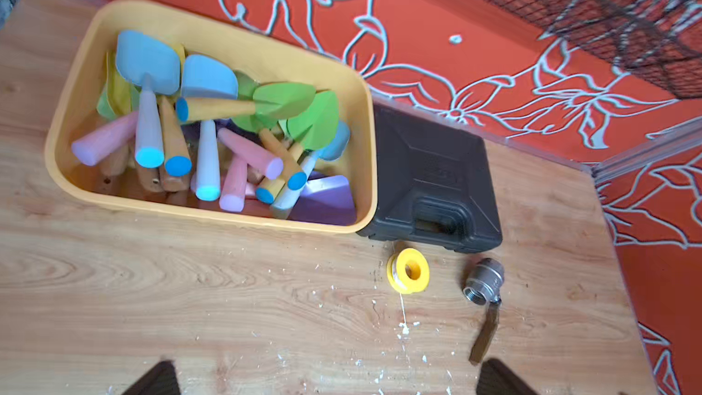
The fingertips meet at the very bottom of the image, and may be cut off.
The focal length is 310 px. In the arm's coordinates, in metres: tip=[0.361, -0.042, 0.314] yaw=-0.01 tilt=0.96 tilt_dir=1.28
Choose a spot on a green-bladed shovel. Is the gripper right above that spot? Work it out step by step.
Green-bladed shovel: pixel (285, 100)
Where the gripper would land: (227, 361)
Error right in the image ≈ 0.039 m
Error up in the image ≈ 0.330 m
Image right, in the arm's axes = (cos(yaw), sin(yaw)) = (cos(-0.01), sin(-0.01)) = (1.000, -0.010)
Image up, in the arm's axes = (-sin(yaw), cos(yaw)) = (0.010, 1.000)
Move = error right × image right + error up × image up = 0.039 × (1.000, -0.010) + 0.330 × (0.010, 1.000) = (0.042, 0.330) m
Target = tip + move = (0.361, -0.042) + (0.042, 0.330) = (0.403, 0.288) m
Length of the move = √(0.042² + 0.330²) = 0.333 m
Lined up (within 0.02 m)? 0.333 ≥ 0.02, so no
